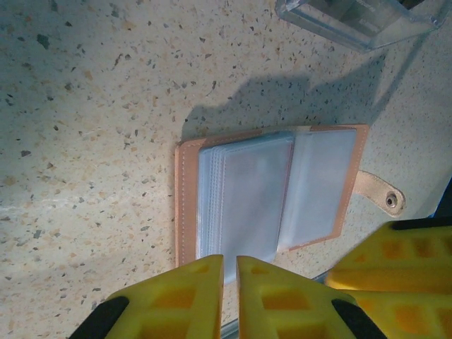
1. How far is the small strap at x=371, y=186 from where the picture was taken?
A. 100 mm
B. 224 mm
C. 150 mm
B
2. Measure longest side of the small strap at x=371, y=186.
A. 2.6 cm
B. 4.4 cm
B
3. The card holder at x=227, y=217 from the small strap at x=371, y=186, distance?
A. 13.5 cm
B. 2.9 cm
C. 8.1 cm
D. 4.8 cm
A
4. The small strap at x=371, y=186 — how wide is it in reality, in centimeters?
1.9 cm
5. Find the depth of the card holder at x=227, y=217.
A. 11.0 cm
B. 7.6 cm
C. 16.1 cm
C
